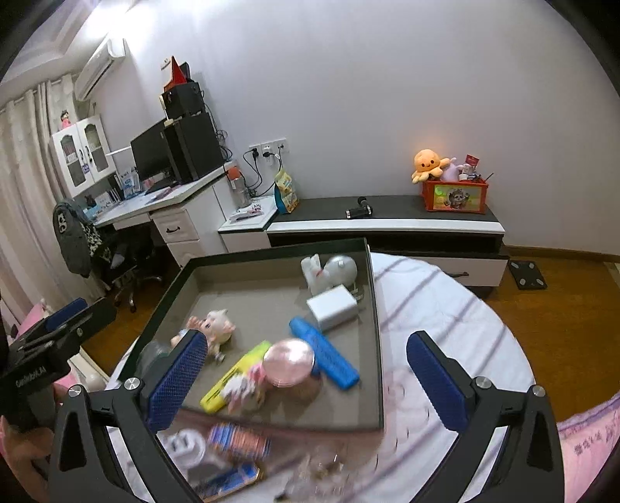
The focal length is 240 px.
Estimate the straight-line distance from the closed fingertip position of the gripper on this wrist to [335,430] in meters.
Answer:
0.080

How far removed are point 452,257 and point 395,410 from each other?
0.989 metres

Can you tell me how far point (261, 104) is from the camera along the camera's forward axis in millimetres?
1102

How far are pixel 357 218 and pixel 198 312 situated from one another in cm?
90.8

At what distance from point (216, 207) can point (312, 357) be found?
123.8 cm

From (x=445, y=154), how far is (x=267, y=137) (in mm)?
987

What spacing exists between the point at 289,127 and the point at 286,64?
37.5 cm

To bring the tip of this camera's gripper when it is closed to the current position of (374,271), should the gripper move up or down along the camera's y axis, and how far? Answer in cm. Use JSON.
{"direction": "up", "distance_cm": 2.7}

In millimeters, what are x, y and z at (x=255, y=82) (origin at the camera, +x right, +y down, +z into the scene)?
(-274, -1015, 1016)

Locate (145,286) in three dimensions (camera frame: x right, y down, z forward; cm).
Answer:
(-142.3, 18.9, 178.6)

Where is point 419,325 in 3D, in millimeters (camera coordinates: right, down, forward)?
(129, 68, 241)

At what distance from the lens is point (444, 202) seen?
38.14 inches

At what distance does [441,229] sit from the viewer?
35.29 inches

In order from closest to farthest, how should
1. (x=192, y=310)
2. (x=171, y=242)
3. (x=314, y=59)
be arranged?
(x=192, y=310)
(x=314, y=59)
(x=171, y=242)

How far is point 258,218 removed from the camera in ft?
4.084

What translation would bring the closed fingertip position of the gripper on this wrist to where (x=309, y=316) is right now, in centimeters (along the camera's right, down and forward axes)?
(0.5, 2.7, 16.1)

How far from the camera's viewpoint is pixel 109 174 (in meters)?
1.632

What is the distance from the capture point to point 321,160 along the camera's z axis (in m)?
1.240

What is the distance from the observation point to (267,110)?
1123mm

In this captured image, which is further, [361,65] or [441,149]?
[441,149]

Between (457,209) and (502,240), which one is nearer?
(502,240)

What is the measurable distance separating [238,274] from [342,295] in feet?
0.557

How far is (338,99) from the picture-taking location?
3.262 ft

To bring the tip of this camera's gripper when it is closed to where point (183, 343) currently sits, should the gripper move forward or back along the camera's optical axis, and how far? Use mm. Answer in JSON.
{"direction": "back", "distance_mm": 40}

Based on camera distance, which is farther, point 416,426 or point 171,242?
point 171,242

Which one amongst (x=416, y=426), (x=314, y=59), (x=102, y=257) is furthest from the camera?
(x=102, y=257)

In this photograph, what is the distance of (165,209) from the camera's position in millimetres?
1068
